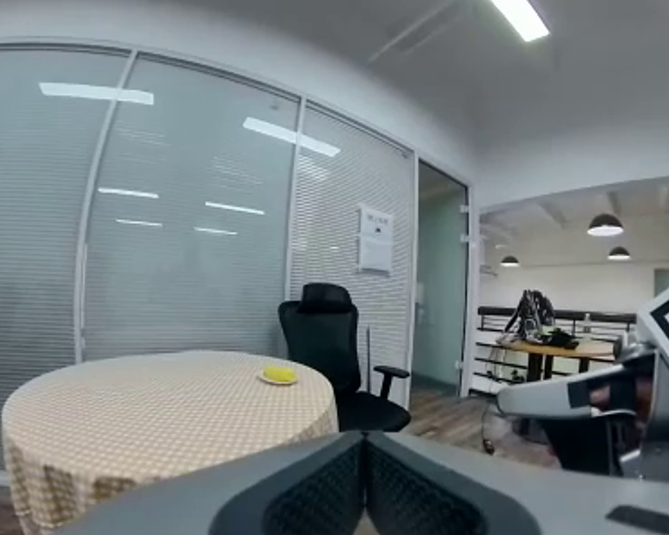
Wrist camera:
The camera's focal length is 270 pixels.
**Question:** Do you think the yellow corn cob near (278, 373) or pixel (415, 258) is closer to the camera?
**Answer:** The yellow corn cob near (278, 373)

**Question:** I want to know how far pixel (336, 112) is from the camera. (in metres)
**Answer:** 1.87 m

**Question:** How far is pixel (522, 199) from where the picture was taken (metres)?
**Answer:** 2.42 m

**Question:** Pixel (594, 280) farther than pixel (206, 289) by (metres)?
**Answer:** 1.27 m

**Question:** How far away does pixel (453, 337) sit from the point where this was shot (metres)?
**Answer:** 2.70 m

